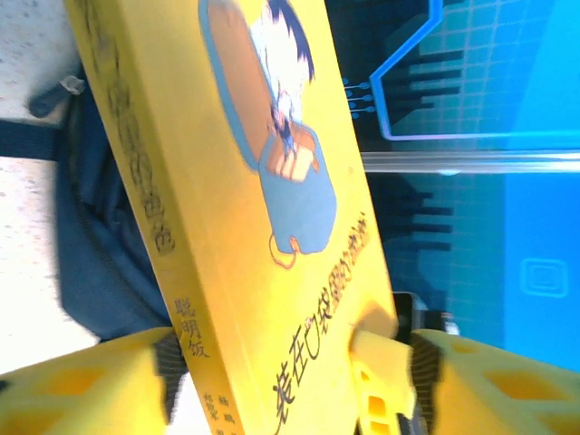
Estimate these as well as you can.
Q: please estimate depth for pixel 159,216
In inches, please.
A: 3.5 in
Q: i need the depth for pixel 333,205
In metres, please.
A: 0.163 m
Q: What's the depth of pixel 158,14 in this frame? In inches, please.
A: 3.4 in
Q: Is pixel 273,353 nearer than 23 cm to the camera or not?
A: Yep
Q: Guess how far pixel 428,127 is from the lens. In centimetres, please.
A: 76.1 cm
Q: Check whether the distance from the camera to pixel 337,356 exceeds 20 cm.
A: Nope
